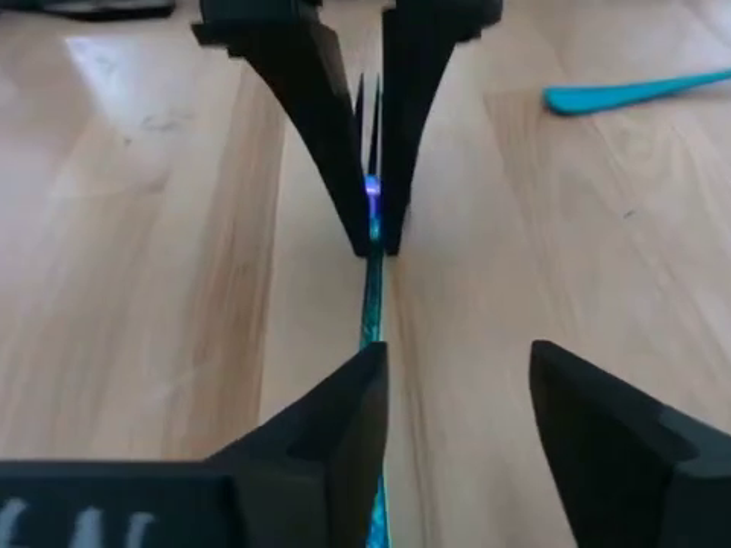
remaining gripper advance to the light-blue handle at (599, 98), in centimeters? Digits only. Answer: 14.4
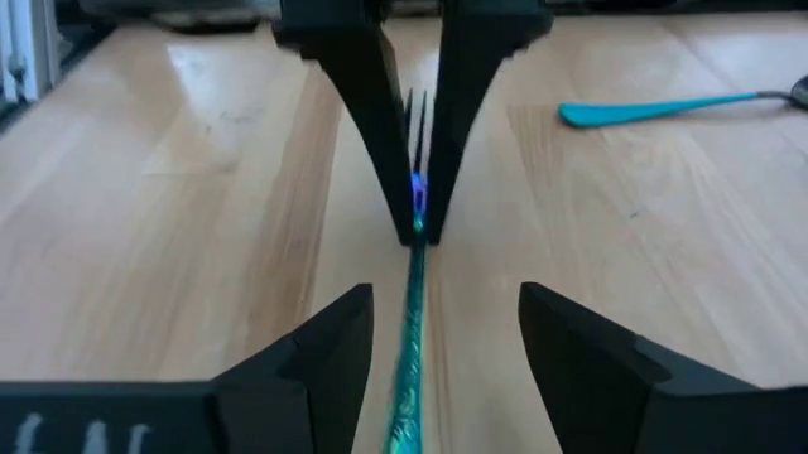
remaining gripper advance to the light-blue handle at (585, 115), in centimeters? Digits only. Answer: 12.8
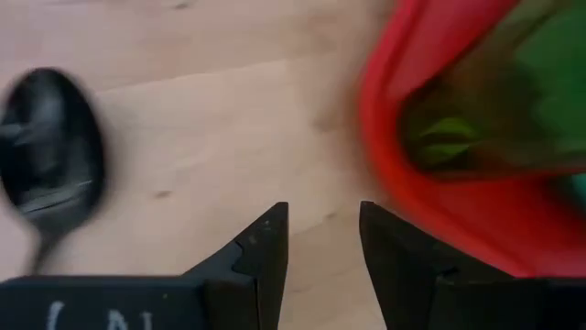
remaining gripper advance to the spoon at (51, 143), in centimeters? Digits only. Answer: 1.0
